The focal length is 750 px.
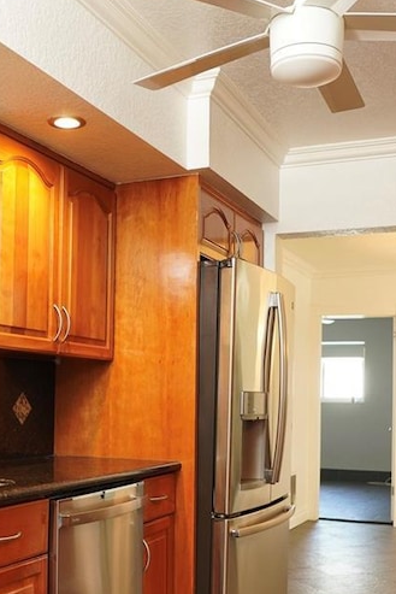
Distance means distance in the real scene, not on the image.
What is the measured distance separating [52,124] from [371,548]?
447cm

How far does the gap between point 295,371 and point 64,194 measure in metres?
4.10

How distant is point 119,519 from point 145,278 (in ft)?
3.90

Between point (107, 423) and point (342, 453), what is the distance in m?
8.26

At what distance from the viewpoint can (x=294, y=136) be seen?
4035 millimetres

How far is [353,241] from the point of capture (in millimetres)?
6372

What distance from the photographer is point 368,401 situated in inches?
434

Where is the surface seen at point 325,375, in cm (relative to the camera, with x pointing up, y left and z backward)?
(-120, -194, -1138)

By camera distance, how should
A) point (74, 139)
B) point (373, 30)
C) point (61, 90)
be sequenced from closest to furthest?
point (373, 30), point (61, 90), point (74, 139)

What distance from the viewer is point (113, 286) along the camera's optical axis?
345cm

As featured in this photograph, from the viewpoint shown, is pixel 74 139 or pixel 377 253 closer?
pixel 74 139

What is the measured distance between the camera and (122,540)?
8.56 ft

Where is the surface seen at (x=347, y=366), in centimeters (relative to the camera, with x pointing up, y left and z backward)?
(-106, -223, -1122)

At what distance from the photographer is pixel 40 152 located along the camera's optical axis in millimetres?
3005

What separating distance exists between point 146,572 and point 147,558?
0.06 metres

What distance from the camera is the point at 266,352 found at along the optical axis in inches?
134

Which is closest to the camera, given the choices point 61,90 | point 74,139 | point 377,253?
point 61,90

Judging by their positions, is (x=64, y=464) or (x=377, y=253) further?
(x=377, y=253)

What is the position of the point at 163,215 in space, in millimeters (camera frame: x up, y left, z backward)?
(358, 157, -3425)

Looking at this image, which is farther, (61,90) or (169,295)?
(169,295)

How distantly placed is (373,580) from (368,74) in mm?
3222

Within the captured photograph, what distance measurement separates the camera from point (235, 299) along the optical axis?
323cm

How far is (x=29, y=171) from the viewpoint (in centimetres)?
293
